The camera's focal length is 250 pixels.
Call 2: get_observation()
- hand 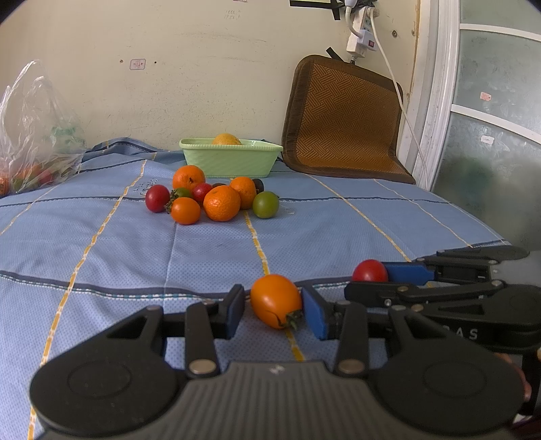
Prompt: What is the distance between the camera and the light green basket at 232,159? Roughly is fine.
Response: 15 in

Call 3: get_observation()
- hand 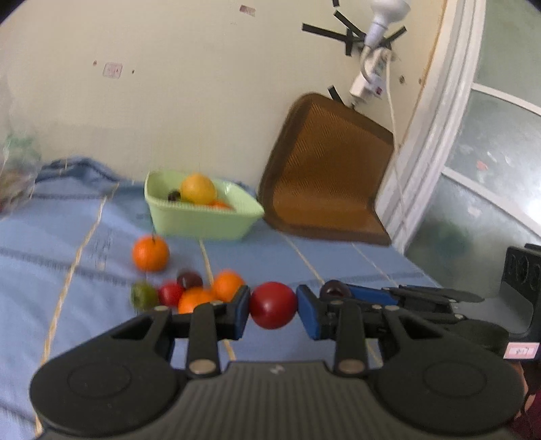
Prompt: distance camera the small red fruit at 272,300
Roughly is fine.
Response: 6 in

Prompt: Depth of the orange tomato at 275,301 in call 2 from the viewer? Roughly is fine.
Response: 5 in

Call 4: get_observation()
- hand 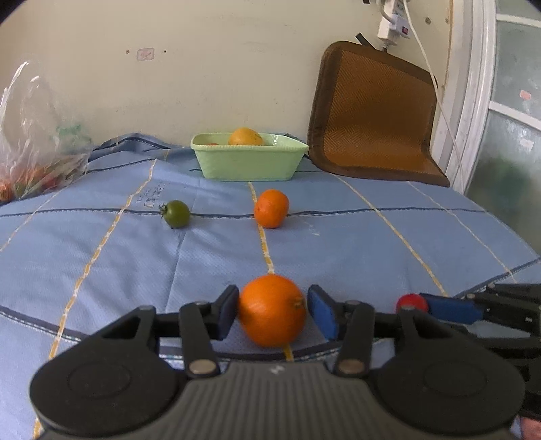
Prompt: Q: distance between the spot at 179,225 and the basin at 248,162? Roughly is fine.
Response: 6 in

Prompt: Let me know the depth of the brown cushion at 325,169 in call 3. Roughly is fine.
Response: 22 in

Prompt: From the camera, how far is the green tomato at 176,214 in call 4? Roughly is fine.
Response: 9 in

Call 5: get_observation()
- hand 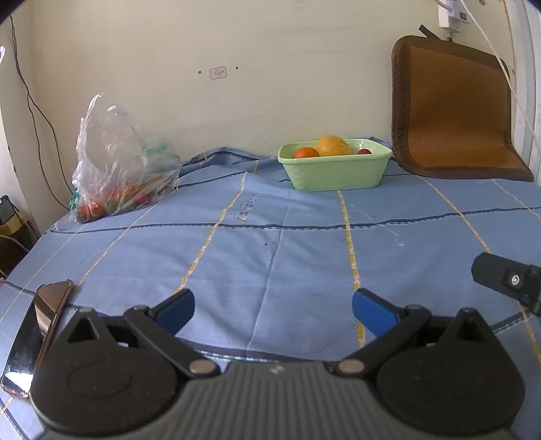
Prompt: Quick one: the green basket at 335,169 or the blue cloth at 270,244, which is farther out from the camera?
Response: The green basket

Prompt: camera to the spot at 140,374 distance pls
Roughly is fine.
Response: 2 in

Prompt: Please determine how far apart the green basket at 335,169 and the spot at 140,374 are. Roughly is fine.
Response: 13 in

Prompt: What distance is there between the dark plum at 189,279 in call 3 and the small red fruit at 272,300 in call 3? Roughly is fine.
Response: 4 in

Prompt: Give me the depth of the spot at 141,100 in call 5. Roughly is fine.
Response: 17 in

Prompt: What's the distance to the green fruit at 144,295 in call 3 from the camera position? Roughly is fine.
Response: 7 in

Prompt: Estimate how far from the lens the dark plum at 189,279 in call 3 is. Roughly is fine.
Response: 9 in

